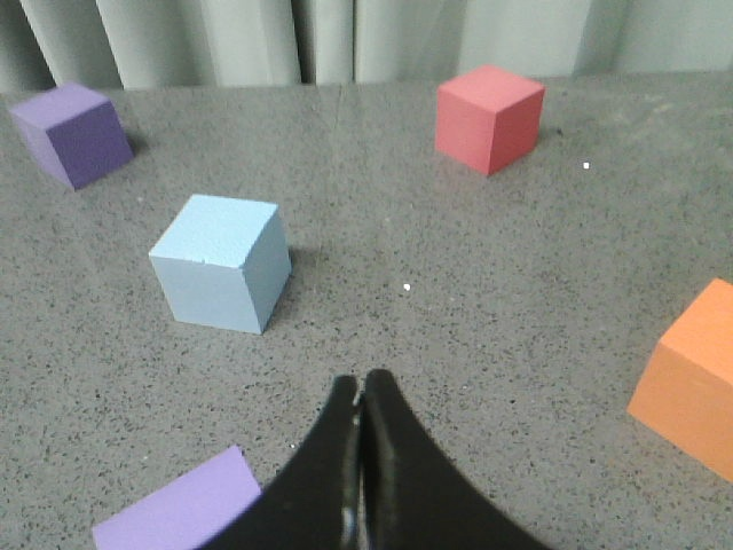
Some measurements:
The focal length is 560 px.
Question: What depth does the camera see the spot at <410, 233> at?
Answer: Approximately 420 mm.

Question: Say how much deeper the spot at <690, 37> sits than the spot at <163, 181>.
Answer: Approximately 105 mm.

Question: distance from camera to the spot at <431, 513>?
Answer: Approximately 68 mm.

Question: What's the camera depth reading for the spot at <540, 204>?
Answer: Approximately 437 mm.

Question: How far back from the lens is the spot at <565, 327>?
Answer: Approximately 350 mm.

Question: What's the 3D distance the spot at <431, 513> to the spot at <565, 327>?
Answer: Approximately 306 mm.

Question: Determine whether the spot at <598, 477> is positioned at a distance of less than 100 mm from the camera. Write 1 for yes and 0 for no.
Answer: 0

